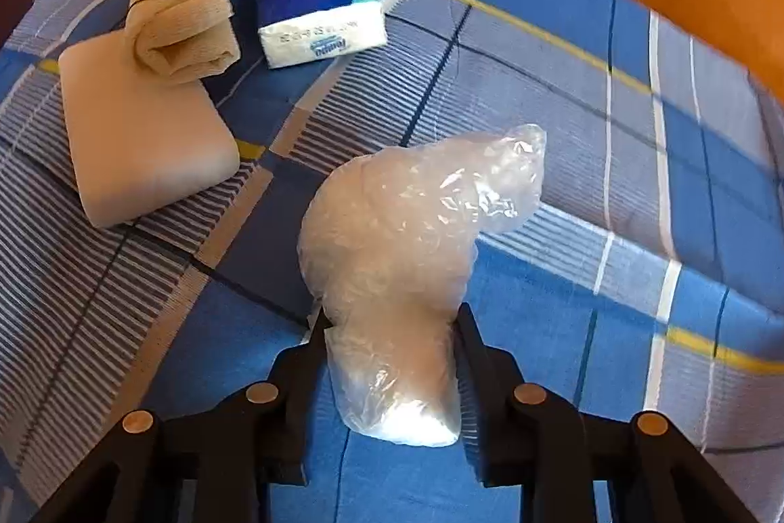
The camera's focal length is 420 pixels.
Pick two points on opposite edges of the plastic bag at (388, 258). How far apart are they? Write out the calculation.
Real size: about 4.6 cm
Edges: (301, 228), (466, 285)
Size in pixels = sqrt((466 - 301)^2 + (285 - 228)^2) = 175 px
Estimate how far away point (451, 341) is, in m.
0.094
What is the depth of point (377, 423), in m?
0.085
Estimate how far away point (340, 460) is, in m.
0.103
